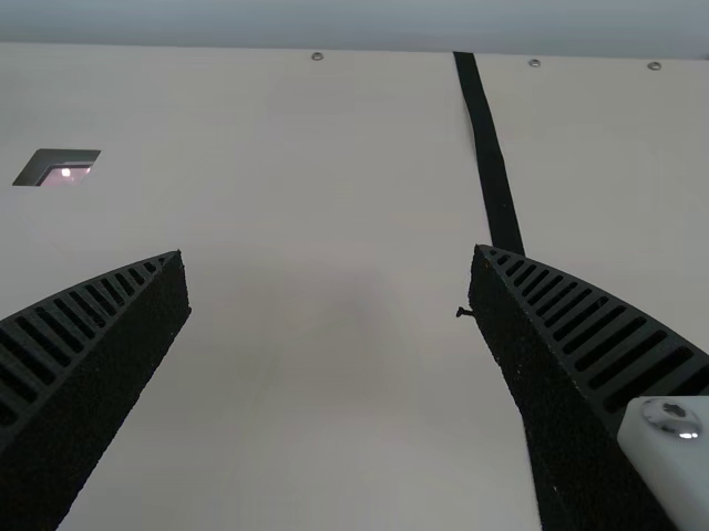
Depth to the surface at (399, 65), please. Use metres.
approx. 0.504 metres

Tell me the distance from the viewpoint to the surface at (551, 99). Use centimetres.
approx. 46.2 centimetres

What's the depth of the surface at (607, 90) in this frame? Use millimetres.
approx. 474 millimetres

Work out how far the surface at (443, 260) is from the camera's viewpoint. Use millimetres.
approx. 337 millimetres

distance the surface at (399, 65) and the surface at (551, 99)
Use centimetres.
approx. 17.3 centimetres

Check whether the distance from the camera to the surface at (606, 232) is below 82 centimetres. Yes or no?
yes

